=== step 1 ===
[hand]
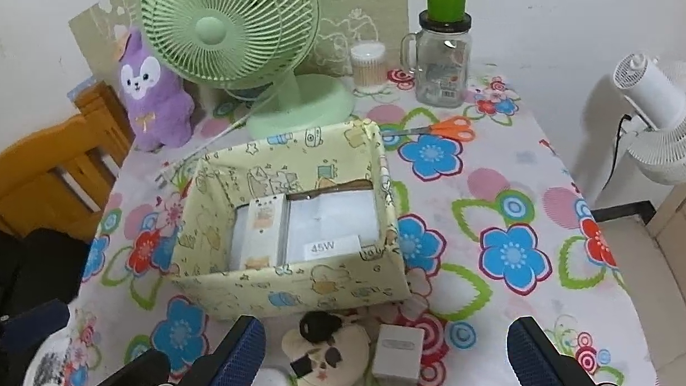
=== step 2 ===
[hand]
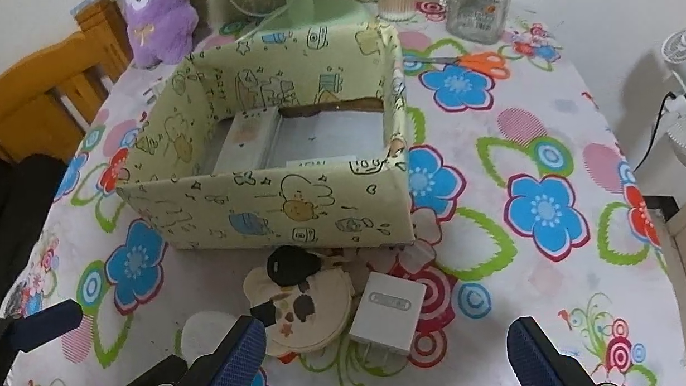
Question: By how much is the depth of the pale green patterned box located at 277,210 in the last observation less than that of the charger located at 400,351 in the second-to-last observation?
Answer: 7.8 cm.

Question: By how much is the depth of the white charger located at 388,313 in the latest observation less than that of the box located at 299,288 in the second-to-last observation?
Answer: 5.5 cm.

